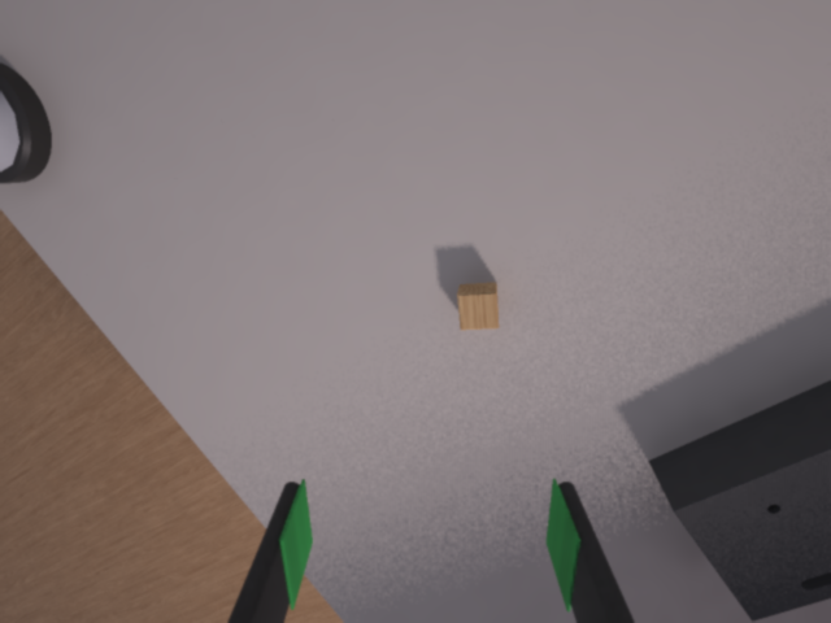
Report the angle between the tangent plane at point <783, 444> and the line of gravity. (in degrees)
0
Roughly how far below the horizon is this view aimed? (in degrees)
68
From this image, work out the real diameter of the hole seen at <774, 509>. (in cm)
0.8
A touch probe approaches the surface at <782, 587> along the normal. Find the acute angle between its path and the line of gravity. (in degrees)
0
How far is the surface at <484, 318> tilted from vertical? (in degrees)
90
